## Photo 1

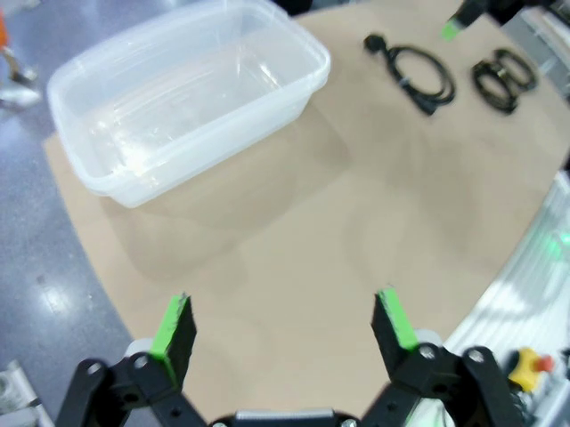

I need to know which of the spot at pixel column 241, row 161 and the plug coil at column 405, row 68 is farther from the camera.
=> plug coil at column 405, row 68
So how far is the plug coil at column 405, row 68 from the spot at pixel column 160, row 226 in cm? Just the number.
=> 52.1
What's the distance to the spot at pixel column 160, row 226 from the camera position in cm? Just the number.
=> 38.8
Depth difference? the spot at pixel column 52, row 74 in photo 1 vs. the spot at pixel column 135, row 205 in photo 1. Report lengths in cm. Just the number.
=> 108.2
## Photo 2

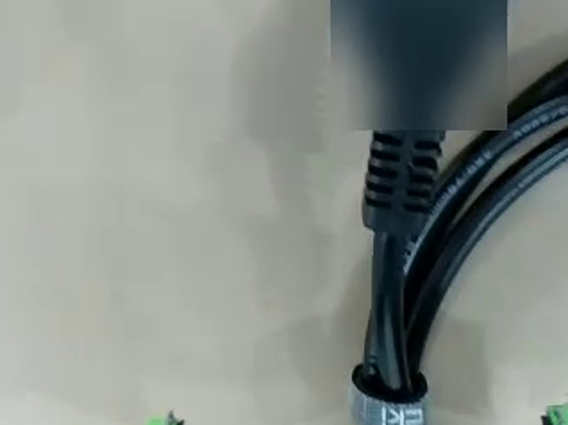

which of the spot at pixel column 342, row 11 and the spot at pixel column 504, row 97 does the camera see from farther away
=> spot at pixel column 504, row 97
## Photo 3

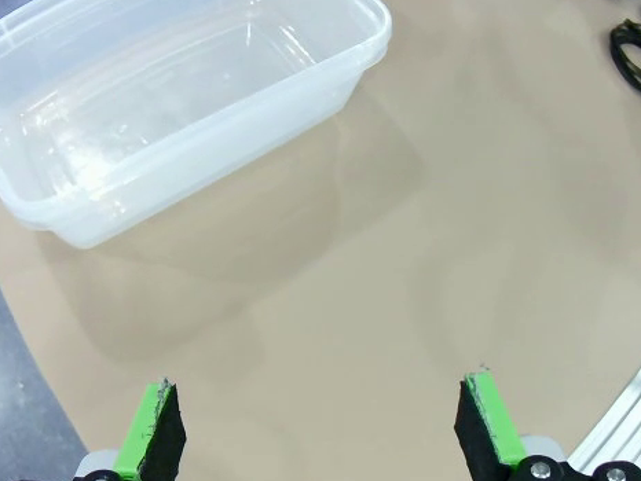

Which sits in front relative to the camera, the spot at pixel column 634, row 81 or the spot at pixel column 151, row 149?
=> spot at pixel column 151, row 149
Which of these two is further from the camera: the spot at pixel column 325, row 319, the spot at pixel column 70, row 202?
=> spot at pixel column 325, row 319
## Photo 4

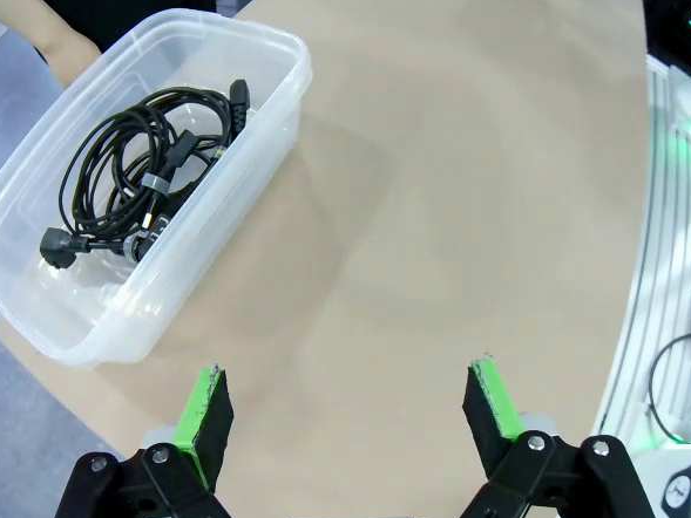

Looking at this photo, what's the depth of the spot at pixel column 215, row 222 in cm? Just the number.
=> 34.1
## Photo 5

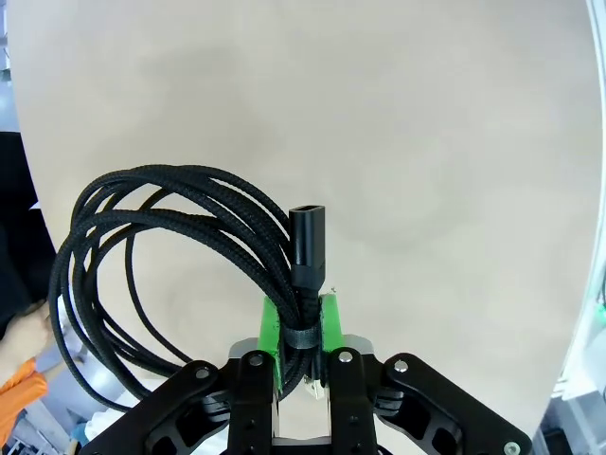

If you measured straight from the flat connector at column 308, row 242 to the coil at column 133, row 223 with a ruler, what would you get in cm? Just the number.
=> 6.7
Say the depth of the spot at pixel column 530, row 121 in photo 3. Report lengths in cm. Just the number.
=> 51.2
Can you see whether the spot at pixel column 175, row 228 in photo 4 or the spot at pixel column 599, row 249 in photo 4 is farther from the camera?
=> spot at pixel column 599, row 249 in photo 4
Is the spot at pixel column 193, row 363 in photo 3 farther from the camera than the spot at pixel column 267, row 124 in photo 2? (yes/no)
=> yes
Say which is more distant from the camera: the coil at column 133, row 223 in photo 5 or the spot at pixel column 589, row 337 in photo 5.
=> spot at pixel column 589, row 337 in photo 5
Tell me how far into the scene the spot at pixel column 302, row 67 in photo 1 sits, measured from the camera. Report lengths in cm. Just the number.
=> 40.9
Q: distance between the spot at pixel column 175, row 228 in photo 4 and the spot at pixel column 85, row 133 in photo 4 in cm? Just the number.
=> 20.4
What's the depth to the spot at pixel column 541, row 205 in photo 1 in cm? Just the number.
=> 50.3
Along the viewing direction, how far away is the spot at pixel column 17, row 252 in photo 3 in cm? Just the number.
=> 38.0
